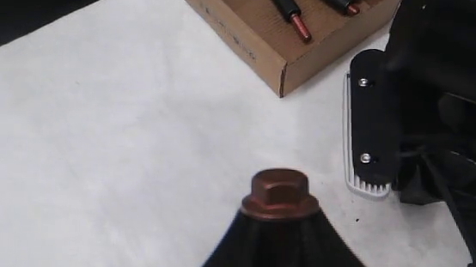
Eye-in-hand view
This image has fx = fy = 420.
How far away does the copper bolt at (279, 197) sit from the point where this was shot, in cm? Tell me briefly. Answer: Measured from the camera, the copper bolt at (279, 197) is 10.5 cm away.
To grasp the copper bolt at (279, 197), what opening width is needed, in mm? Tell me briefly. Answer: The true width of the copper bolt at (279, 197) is 16 mm.
